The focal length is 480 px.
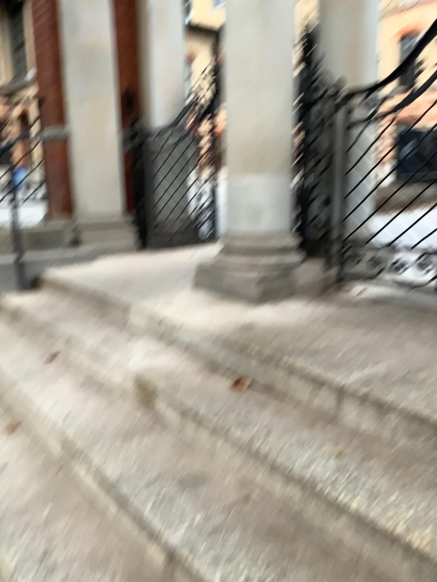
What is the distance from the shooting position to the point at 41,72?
423 centimetres

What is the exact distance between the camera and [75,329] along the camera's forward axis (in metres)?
2.77

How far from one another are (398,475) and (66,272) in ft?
9.81

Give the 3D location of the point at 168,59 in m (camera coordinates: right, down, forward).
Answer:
(-0.46, -2.12, 4.55)

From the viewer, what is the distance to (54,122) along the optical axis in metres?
4.31

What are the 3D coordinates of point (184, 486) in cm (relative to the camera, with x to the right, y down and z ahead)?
(-10, 64, 153)

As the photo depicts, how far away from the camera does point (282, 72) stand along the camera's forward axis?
2520 millimetres

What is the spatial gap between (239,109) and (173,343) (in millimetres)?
1273

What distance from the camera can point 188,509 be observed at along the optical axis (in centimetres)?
142

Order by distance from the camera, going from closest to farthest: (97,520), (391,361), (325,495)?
(325,495)
(97,520)
(391,361)

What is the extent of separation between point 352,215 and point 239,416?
4.94 feet

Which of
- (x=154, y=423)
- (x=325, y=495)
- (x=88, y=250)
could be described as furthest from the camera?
(x=88, y=250)

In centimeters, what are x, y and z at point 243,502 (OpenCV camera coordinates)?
(8, 65, 144)

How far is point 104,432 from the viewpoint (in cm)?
187

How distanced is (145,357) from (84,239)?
91.7 inches

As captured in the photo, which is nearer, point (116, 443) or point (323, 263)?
point (116, 443)

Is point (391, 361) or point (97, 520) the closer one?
point (97, 520)

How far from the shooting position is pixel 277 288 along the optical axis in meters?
2.67

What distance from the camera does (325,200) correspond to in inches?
120

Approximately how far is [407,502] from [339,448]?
28 centimetres

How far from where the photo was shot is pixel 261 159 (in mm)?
2576

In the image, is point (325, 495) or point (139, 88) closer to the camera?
point (325, 495)

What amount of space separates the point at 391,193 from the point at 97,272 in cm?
225
